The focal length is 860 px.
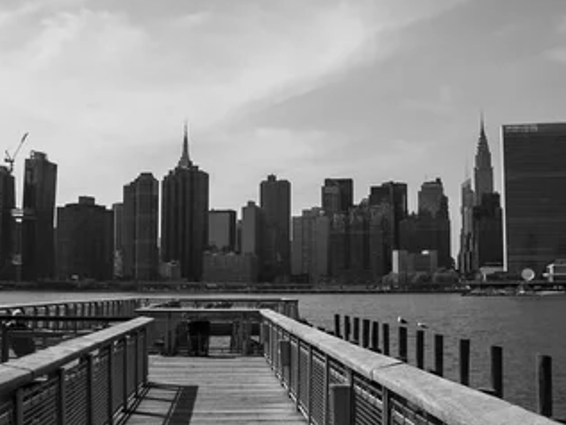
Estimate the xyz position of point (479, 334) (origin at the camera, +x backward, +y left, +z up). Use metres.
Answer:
(-72.65, -16.26, -10.17)

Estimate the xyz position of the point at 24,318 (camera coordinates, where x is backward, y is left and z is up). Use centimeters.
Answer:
(-1560, 473, -195)

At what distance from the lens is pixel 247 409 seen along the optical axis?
12.7 m

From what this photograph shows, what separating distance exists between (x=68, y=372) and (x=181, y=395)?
635 centimetres

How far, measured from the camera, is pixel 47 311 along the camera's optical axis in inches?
909

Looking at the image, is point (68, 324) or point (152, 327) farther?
point (152, 327)

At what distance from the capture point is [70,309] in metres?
24.2

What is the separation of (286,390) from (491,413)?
10.7 meters

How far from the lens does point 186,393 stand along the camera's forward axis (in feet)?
47.7

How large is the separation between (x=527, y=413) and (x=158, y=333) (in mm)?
19454

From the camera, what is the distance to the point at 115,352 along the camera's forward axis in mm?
11195

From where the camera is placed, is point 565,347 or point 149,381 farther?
point 565,347

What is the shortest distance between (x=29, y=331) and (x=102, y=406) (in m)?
5.05

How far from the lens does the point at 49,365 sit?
6642mm

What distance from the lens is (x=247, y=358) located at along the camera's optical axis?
70.2 ft

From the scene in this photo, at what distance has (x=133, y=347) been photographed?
13446 mm

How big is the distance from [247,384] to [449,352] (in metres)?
39.1

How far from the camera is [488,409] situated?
4221 mm

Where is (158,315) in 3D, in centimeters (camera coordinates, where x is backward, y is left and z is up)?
(-2172, 316, -260)

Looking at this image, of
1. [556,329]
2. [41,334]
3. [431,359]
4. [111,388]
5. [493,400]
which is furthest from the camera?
[556,329]

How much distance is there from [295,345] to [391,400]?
670 centimetres

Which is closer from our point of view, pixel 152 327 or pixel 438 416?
pixel 438 416

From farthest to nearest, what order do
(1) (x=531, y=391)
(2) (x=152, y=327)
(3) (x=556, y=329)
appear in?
1. (3) (x=556, y=329)
2. (1) (x=531, y=391)
3. (2) (x=152, y=327)
